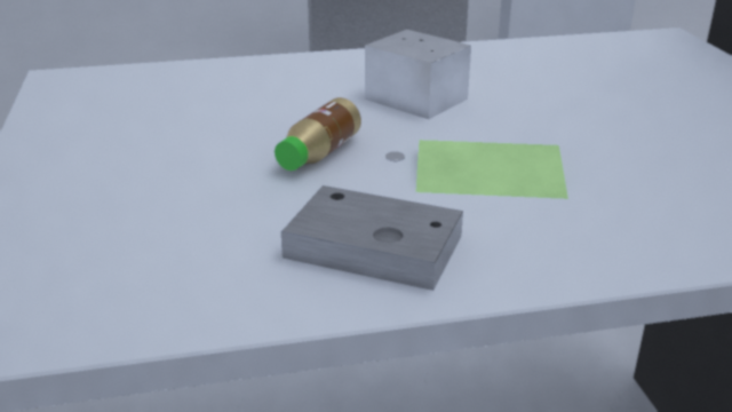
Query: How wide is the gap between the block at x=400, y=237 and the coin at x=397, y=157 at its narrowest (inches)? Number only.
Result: 4
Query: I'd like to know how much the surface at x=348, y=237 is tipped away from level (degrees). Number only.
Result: 0
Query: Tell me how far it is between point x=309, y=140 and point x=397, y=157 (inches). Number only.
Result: 4
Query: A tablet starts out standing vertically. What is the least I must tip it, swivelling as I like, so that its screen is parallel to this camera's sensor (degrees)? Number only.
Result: 30
